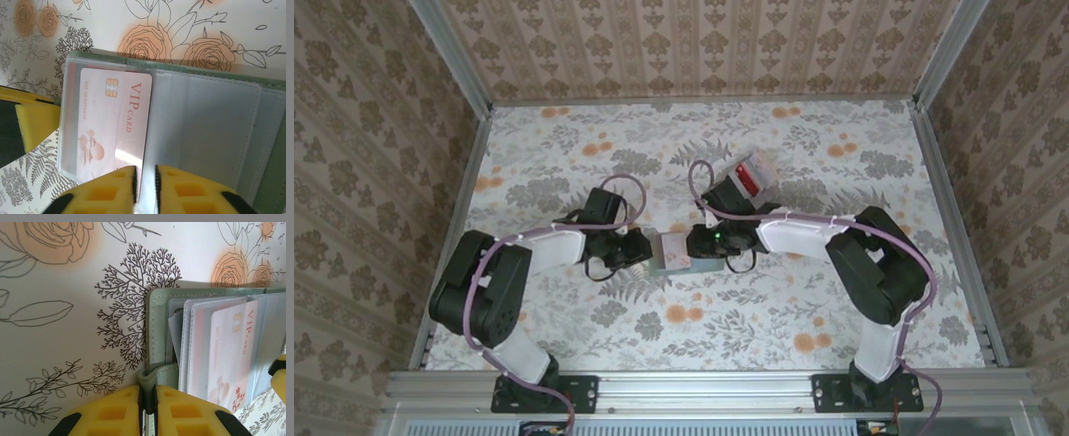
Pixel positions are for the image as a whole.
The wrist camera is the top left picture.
Along the approach direction, how far is the pale pink card @ [114, 124] past the fingertips (cm)?
2.9 cm or so.

How far is the pale pink card @ [114, 124] laterally from where the fingertips are (cm)?
2.1 cm left to line up with the pale pink card @ [114, 124].

